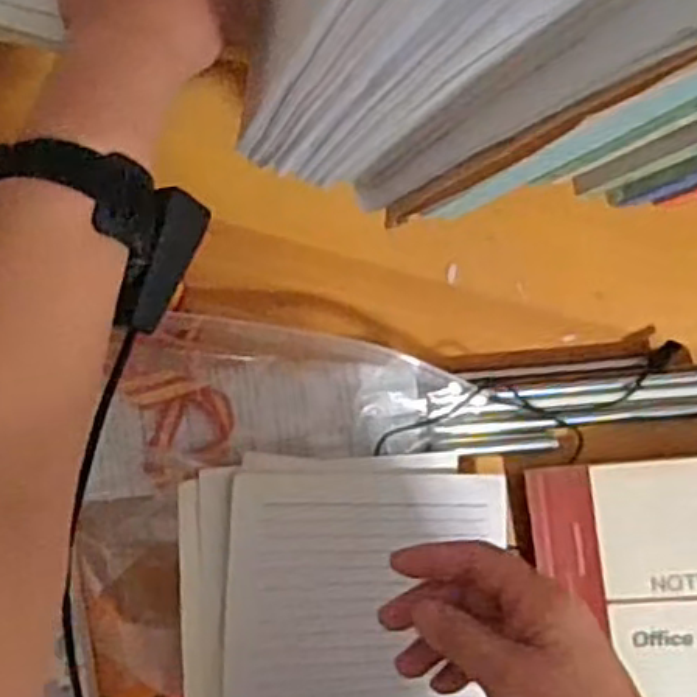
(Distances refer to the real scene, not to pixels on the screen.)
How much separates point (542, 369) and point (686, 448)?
0.115 meters

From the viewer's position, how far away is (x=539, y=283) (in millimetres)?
692

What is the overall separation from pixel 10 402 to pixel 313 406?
328 mm

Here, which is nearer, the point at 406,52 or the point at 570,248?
the point at 406,52

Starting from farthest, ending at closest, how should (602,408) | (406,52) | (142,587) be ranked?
(602,408) → (142,587) → (406,52)

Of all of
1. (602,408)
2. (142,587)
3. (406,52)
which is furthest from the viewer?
(602,408)

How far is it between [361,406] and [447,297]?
0.109 meters

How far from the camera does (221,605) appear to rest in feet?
1.891

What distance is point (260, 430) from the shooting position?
2.015ft

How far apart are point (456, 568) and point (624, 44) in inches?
10.50

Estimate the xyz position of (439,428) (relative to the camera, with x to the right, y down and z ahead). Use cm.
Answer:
(5.6, 5.3, 64.1)

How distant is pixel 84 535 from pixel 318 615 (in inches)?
6.25

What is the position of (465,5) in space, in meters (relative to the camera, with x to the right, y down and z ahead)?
(0.035, -0.106, 0.299)

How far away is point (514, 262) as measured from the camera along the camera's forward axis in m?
0.687

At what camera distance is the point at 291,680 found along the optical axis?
23.58 inches

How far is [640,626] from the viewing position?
658 mm

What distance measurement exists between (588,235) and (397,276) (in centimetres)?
13.5

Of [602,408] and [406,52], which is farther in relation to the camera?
[602,408]

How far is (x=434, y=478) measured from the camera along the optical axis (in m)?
0.632

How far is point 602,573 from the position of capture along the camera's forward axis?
2.161 feet

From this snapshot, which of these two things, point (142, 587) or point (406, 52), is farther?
point (142, 587)

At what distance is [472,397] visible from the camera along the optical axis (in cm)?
64.3

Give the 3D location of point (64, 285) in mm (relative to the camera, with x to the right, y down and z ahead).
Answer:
(-111, -24, 351)
